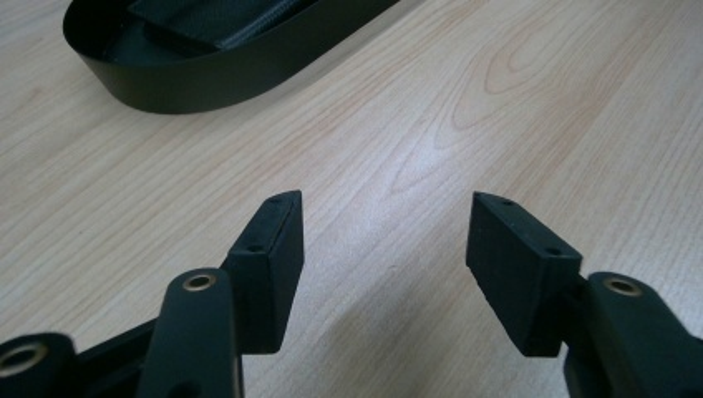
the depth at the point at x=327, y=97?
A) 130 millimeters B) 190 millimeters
B) 190 millimeters
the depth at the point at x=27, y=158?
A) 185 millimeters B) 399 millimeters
A) 185 millimeters
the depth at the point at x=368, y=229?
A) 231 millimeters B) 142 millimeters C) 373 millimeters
B) 142 millimeters
